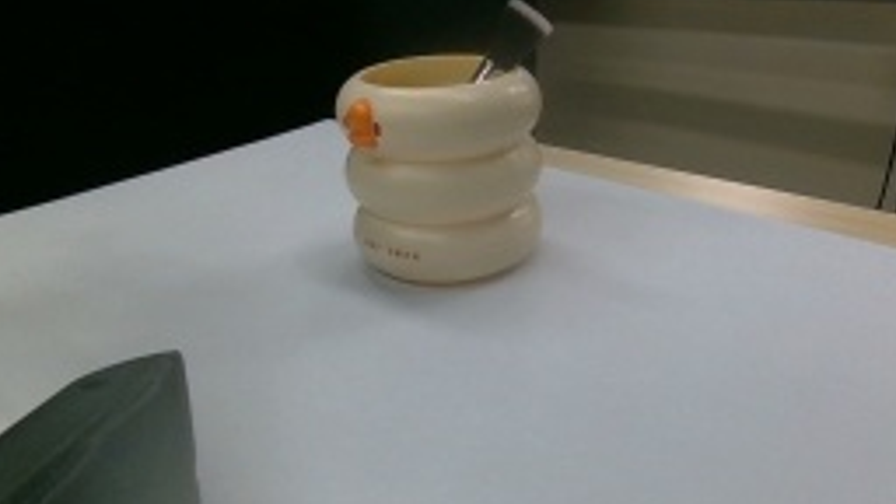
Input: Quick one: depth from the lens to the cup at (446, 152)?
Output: 35.0 cm
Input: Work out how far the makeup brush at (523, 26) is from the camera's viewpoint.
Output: 36.2 cm
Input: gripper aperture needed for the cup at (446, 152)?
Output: 9.5 cm
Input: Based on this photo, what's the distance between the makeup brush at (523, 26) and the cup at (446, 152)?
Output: 7.4 cm
